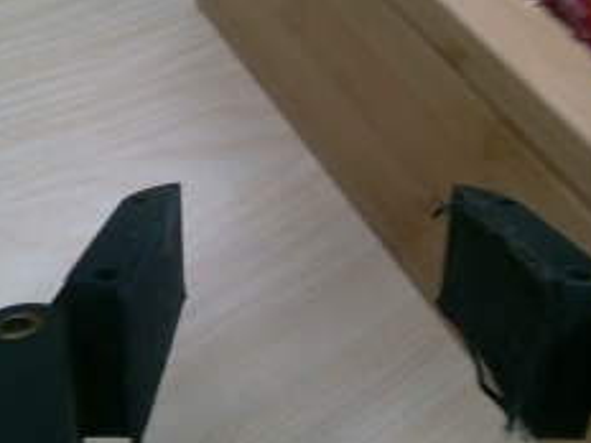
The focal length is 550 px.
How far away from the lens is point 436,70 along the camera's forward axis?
0.476 ft

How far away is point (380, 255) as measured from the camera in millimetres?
196

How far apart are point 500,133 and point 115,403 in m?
0.108

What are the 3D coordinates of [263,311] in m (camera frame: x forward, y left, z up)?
(0.177, 0.010, -0.029)

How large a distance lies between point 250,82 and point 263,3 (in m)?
0.035

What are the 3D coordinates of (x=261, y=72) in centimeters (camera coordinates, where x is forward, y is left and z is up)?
(21.9, 1.4, 6.0)

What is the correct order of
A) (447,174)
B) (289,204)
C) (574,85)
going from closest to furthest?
1. (574,85)
2. (447,174)
3. (289,204)

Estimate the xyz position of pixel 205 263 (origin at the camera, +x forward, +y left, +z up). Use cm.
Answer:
(18.1, 3.0, -1.4)

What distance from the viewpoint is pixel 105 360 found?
0.233 ft

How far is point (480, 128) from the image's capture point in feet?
0.464

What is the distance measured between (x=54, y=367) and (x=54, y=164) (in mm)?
144

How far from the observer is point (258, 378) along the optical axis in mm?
166

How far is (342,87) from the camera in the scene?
0.181 meters

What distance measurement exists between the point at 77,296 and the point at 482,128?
0.357 ft

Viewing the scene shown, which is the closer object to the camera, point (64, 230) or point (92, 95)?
point (64, 230)

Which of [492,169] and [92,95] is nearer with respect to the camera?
[492,169]

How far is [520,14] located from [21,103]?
16.7 centimetres

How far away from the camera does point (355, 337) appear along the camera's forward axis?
0.587 feet

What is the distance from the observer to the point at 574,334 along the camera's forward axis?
7.5 centimetres

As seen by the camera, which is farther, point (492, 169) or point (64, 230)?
point (64, 230)

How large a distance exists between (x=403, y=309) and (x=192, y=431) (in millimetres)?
78

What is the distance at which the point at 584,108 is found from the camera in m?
0.124

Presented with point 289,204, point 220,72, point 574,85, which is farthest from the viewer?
point 220,72
